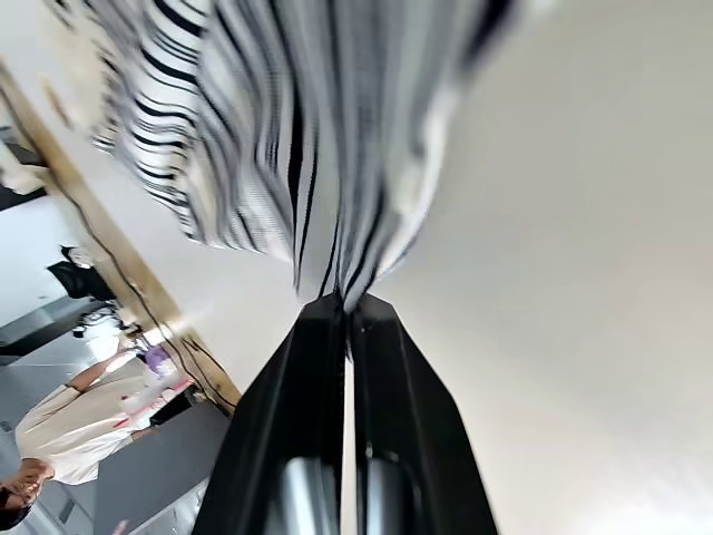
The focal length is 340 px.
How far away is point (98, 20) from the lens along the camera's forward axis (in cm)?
12.8

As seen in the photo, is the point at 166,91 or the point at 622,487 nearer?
the point at 622,487

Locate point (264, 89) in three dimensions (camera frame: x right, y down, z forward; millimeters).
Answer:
(-25, -53, 91)

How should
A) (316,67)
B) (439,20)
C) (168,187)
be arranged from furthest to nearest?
1. (168,187)
2. (316,67)
3. (439,20)

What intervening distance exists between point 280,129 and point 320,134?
0.017m

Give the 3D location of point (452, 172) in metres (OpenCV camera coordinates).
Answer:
(0.018, -0.022, 0.066)

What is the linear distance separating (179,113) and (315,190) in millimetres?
65

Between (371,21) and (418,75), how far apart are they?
0.014m

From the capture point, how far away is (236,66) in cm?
9.3

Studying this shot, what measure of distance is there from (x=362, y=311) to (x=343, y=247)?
0.077ft

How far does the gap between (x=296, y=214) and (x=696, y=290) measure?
0.098m

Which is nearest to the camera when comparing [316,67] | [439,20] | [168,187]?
[439,20]

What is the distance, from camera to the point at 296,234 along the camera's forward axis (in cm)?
11.9

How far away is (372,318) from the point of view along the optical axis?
0.076 meters

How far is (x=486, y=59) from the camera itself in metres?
0.052

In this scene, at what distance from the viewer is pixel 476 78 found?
5.4 cm

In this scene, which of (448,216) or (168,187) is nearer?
(448,216)

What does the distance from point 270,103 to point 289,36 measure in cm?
2.0

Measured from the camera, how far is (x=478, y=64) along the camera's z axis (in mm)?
52

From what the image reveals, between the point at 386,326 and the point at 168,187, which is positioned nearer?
the point at 386,326

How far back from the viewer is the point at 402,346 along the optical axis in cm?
6.9

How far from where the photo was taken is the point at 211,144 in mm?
121

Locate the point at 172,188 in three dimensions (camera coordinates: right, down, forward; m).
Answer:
(-0.084, -0.044, 0.152)
